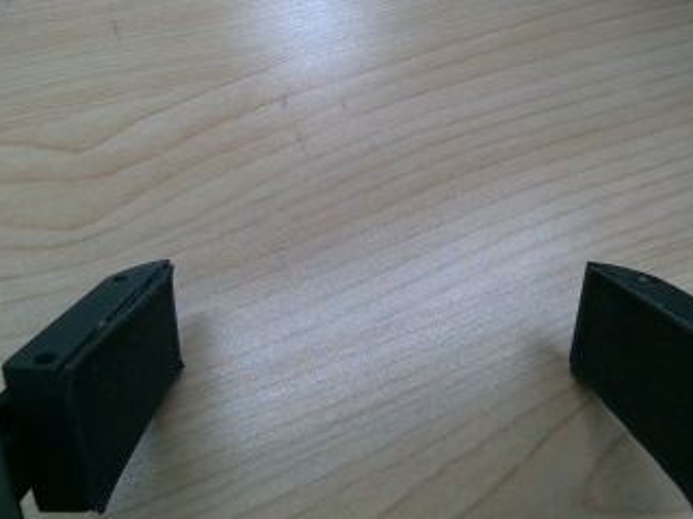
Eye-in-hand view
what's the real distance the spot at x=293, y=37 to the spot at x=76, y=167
Somewhere around 76 mm.
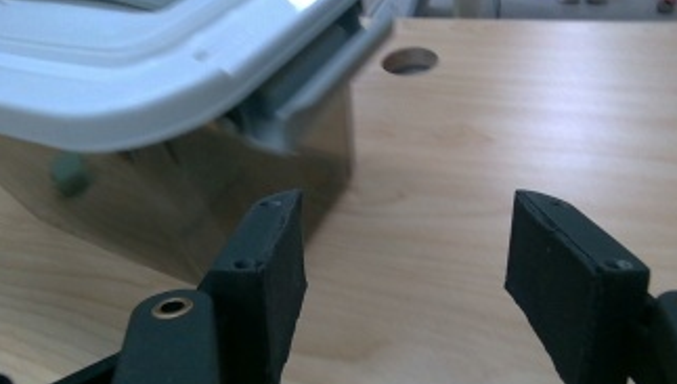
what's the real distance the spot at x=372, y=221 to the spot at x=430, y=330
Somewhere around 77 mm.
